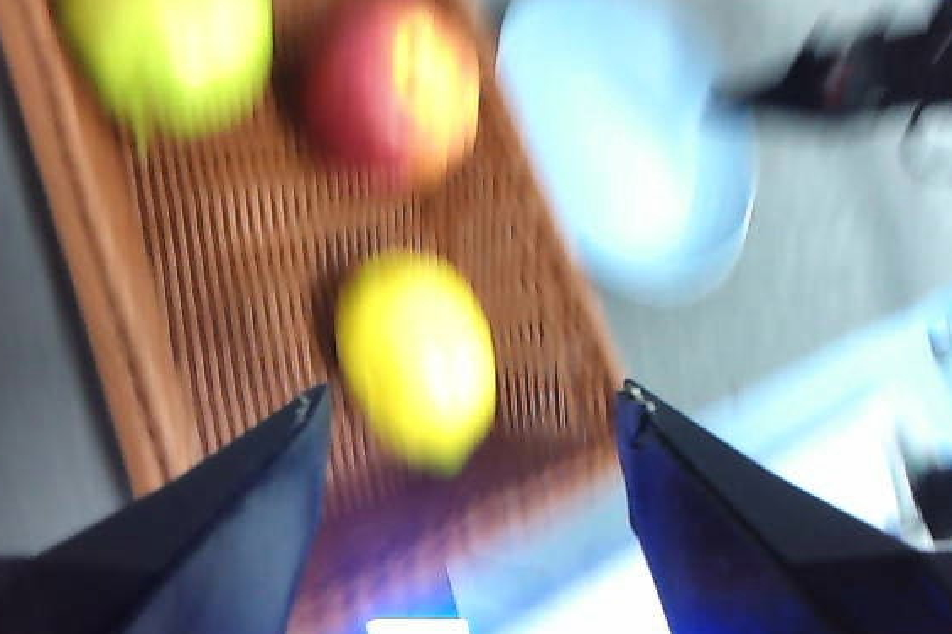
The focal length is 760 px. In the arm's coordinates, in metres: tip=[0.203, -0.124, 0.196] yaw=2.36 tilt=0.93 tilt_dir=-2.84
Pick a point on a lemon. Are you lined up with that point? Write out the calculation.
Lemon: at (416, 359)
Spot straight below the gripper: (474, 408)
Offset right in the image ≈ 0.057 m (as if seen from straight overhead; perspective puts the point's pixel left of the landing spot)
Offset up in the image ≈ 0.052 m
Image right, in the arm's axes = (cos(yaw), sin(yaw)) = (cos(2.36), sin(2.36)) = (-0.710, 0.704)
Image up, in the arm's axes = (-sin(yaw), cos(yaw)) = (-0.704, -0.710)
Move = offset right × image right + offset up × image up = 0.057 × (-0.710, 0.704) + 0.052 × (-0.704, -0.710) = (-0.077, 0.003) m
New position = tip + move = (0.203, -0.124) + (-0.077, 0.003) = (0.126, -0.121) m
Length of the move = √((-0.077)² + 0.003²) = 0.077 m
Lined up (within 0.02 m)? 0.077 ≥ 0.02, so no
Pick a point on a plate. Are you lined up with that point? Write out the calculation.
Plate: at (632, 152)
Spot straight below the gripper: (474, 408)
Offset right in the image ≈ 0.235 m
Offset up in the image ≈ 0.229 m
Image right, in the arm's axes = (cos(yaw), sin(yaw)) = (cos(2.36), sin(2.36)) = (-0.710, 0.704)
Image up, in the arm's axes = (-sin(yaw), cos(yaw)) = (-0.704, -0.710)
Move = offset right × image right + offset up × image up = 0.235 × (-0.710, 0.704) + 0.229 × (-0.704, -0.710) = (-0.328, 0.003) m
New position = tip + move = (0.203, -0.124) + (-0.328, 0.003) = (-0.125, -0.121) m
Length of the move = √((-0.328)² + 0.003²) = 0.328 m
Lined up (within 0.02 m)? 0.328 ≥ 0.02, so no
